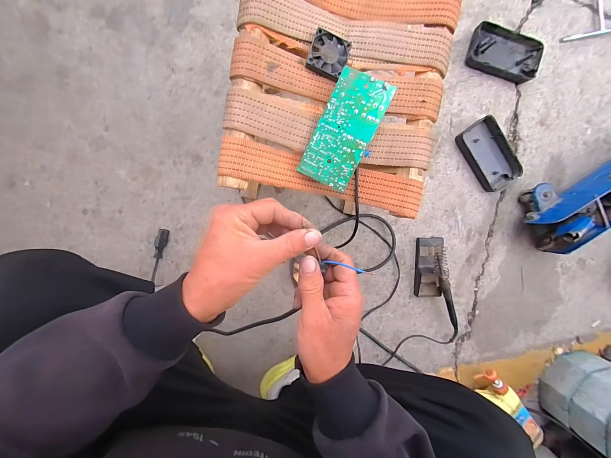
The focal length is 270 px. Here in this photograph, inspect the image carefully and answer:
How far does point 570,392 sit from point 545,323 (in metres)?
0.163

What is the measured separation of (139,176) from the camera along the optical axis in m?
0.592

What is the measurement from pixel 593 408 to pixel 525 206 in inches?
19.16

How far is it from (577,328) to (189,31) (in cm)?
122.6

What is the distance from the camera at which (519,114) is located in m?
0.668

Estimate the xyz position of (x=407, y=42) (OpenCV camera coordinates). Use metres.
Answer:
(0.135, -0.246, 0.360)

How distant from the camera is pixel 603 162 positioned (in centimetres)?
67.2

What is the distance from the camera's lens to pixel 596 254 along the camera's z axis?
2.378ft

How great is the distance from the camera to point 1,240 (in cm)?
59.0

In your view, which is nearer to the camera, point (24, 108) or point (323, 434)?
point (323, 434)

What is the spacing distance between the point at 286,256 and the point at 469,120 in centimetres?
63.9

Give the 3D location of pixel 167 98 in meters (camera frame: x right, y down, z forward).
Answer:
(-0.296, -0.279, 0.586)

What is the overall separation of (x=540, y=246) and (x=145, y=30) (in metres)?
0.999

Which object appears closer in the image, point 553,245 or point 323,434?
point 323,434

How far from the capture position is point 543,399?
74.0 cm

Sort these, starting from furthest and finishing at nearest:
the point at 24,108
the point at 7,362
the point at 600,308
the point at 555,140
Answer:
the point at 600,308
the point at 555,140
the point at 24,108
the point at 7,362

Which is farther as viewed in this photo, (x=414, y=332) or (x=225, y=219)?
(x=414, y=332)

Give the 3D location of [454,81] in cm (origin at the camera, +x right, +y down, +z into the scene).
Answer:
(35.4, -35.1, 65.1)

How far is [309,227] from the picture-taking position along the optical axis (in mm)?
262

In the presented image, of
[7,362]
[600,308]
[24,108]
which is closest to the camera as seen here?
[7,362]

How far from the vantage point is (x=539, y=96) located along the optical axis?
66.3 centimetres

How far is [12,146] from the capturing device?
559 millimetres

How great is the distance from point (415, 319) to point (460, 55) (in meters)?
0.643
